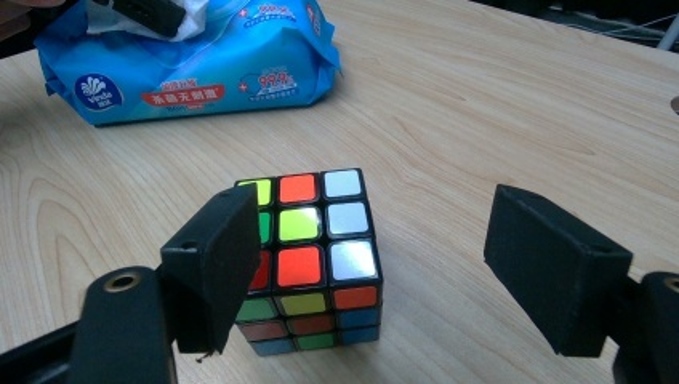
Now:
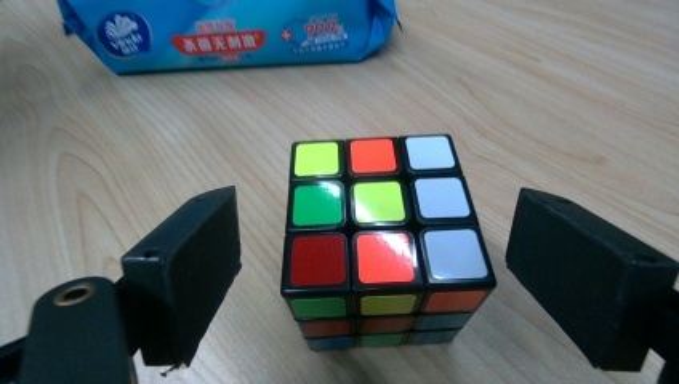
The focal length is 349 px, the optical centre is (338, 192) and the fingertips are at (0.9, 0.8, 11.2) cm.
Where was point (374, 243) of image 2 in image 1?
[292, 255]
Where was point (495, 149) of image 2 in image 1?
[423, 177]
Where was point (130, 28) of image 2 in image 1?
[100, 87]
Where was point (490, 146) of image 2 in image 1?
[419, 175]
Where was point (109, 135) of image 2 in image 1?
[86, 181]
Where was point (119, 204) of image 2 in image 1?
[94, 242]
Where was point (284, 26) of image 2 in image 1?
[240, 79]
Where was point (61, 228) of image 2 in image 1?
[40, 266]
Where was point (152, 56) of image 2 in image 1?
[125, 108]
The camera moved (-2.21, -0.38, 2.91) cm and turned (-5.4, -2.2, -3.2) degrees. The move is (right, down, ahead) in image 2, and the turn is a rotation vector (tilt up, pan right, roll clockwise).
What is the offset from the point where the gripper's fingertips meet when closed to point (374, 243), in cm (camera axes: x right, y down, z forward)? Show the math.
Same point in image 1: (292, 255)
Lens distortion: small
Without the rotation = (292, 255) rotated by (5.4, 2.2, 3.2) degrees = (304, 219)
Shift in x = 304 - 374 = -70 px
Pixels from centre = 304 - 338 = -34 px
Depth = (focal length * move right - pixels from centre * move ahead) / shift = (349 * (-2.21) - (-34) * 2.91) / (-70) = (-771.29 - (-98.94)) / (-70) = -672.35 / (-70) = 9.6 cm
Right of the camera = (x - centre x) * depth / focal length = (374 - 338) * 9.6 / 349 = 1.0 cm
Down from the camera = (y - centre y) * depth / focal length = (243 - 192) * 9.6 / 349 = 1.4 cm
Offset = (right, down, depth) - fingertips = (1.0, 1.4, 9.6) - (0.9, 0.8, 11.2) = (0.1, 0.6, -1.6) cm
Between the fingers? yes
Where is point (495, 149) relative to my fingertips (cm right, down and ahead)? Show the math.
Same point in image 1: (423, 177)
Lens distortion: small
Without the rotation = (423, 177) rotated by (5.4, 2.2, 3.2) degrees = (440, 149)
Shift in x = 440 - 495 = -55 px
Pixels from centre = 440 - 338 = 102 px
Depth = (focal length * move right - pixels from centre * move ahead) / shift = (349 * (-2.21) - 102 * 2.91) / (-55) = (-771.29 - 296.82) / (-55) = -1068.11 / (-55) = 19.4 cm
Right of the camera = (x - centre x) * depth / focal length = (495 - 338) * 19.4 / 349 = 8.7 cm
Down from the camera = (y - centre y) * depth / focal length = (149 - 192) * 19.4 / 349 = -2.4 cm
Offset = (right, down, depth) - fingertips = (8.7, -2.4, 19.4) - (0.9, 0.8, 11.2) = (7.8, -3.2, 8.2) cm
Between the fingers? no
